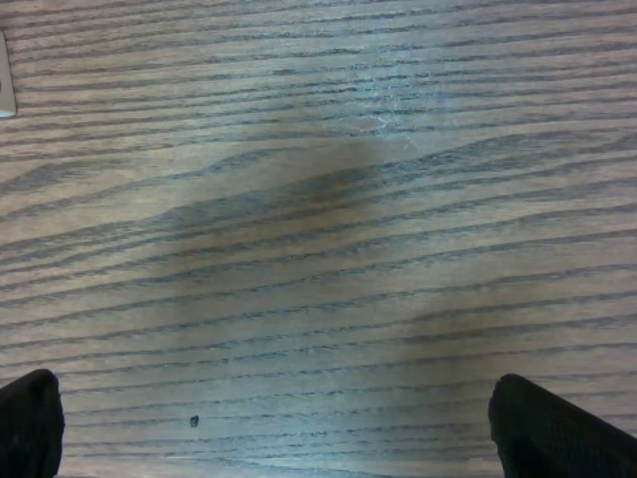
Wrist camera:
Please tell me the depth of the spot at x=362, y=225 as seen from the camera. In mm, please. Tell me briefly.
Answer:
The camera is 151 millimeters from the spot at x=362, y=225.
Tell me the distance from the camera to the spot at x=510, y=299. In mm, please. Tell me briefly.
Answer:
Maybe 155 millimeters.
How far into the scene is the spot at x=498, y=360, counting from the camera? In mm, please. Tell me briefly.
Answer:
Looks like 159 millimeters.
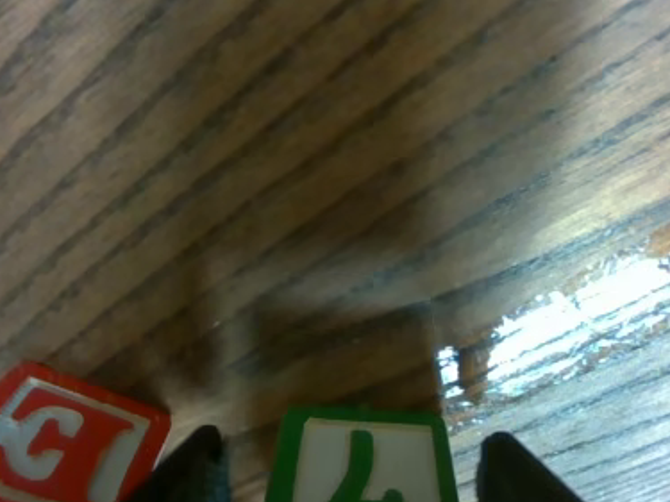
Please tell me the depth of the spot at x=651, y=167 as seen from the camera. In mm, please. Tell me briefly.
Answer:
The camera is 83 millimeters from the spot at x=651, y=167.
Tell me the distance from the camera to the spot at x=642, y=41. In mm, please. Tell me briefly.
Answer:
Maybe 76 millimeters.
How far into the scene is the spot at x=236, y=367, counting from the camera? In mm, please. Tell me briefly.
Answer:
Looks like 105 millimeters.
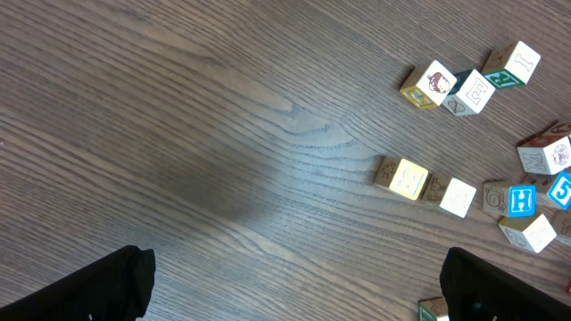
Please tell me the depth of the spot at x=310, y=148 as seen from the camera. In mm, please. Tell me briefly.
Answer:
The camera is 276 millimeters from the spot at x=310, y=148.
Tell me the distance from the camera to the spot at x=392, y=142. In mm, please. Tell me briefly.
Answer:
Maybe 291 millimeters.
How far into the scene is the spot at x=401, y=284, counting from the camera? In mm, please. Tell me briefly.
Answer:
Looks like 306 millimeters.
